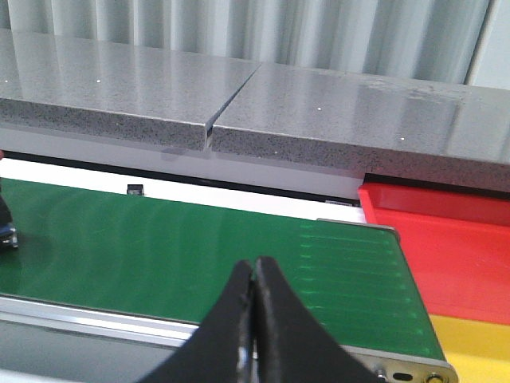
Query: Should the TCP slide left or right to align with the green conveyor belt? Tell me briefly.
Result: The green conveyor belt? left.
Query: 10 in forward along the gripper axis — would that still leave it short of the green conveyor belt?
Result: No.
